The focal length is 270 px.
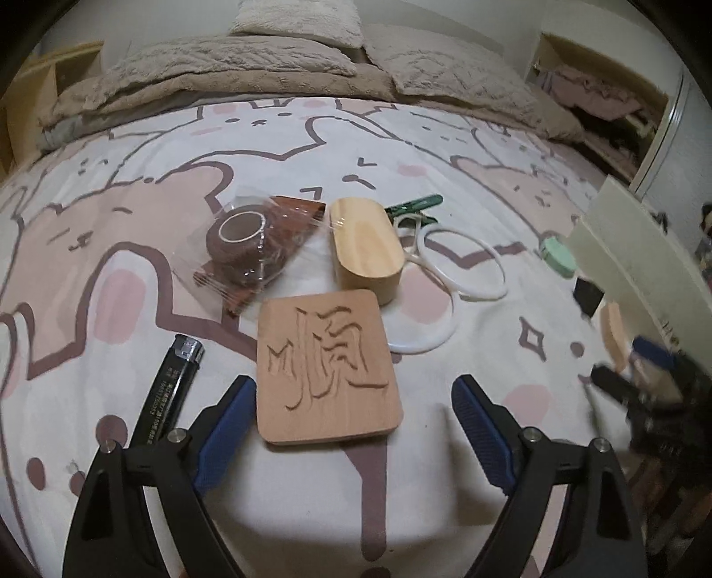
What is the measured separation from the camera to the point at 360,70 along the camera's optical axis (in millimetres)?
502

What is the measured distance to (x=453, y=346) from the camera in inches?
5.96

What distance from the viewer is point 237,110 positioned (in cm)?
36.4

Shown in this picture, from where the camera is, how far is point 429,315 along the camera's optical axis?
0.16 metres

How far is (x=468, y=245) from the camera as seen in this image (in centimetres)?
21.2

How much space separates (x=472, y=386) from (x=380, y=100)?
707mm

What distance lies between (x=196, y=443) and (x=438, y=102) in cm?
84.5

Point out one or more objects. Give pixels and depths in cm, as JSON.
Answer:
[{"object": "green clip", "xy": [413, 206], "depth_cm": 20.3}, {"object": "oval wooden box", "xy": [366, 248], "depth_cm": 15.5}, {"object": "black lighter", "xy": [171, 387], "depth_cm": 10.8}, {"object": "cartoon-print bedspread", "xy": [133, 391], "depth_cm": 10.3}, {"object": "carved wooden coaster", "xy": [327, 366], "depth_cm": 11.9}]

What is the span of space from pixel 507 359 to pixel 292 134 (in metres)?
0.35

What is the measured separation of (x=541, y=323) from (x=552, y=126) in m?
1.11

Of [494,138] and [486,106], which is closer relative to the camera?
[494,138]

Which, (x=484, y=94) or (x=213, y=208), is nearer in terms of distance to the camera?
(x=213, y=208)

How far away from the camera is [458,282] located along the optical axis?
0.18 meters

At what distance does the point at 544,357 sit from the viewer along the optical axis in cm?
15.3

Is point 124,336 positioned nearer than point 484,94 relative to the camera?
Yes

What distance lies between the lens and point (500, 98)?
0.60 m

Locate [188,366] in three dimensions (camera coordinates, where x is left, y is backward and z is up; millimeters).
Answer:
(83, -118, -31)

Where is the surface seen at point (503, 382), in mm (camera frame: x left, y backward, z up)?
(-88, -140, -45)
